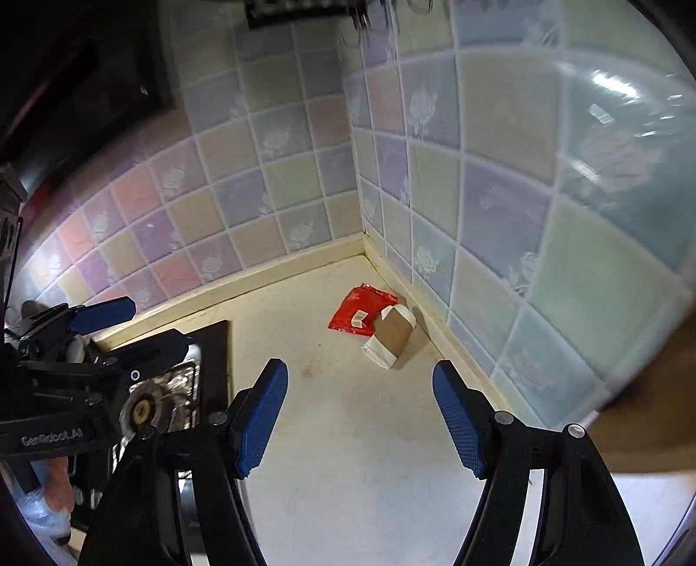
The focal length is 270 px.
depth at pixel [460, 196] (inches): 8.7
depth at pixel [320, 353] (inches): 14.2
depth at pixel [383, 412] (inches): 11.6
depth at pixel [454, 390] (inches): 3.6
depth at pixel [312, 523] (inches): 8.4
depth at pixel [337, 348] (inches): 14.3
